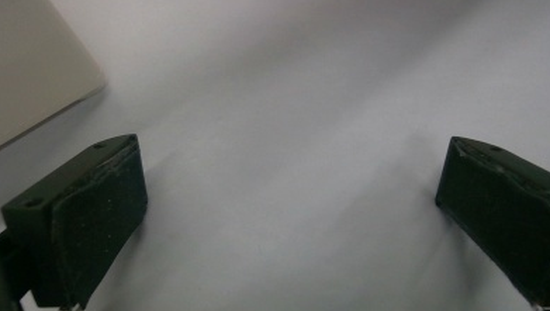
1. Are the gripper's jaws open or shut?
Open
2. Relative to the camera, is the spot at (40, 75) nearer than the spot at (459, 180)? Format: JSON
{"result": false}
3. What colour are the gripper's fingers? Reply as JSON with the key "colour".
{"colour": "black"}
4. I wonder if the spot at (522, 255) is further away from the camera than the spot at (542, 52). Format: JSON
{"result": false}
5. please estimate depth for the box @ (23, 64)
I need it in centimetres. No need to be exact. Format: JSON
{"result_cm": 11}
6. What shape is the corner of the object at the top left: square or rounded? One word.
Square
